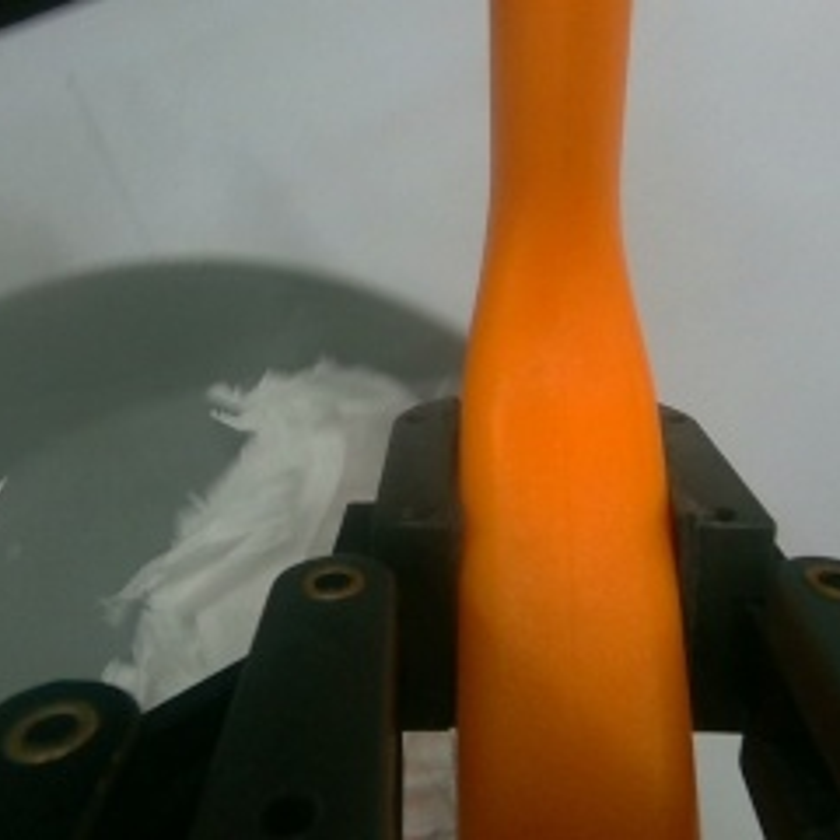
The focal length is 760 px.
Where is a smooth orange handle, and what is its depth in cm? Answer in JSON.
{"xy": [572, 687], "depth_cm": 7.1}
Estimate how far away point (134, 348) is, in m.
0.202
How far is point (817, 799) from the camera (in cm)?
6.2
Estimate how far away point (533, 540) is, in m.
0.079
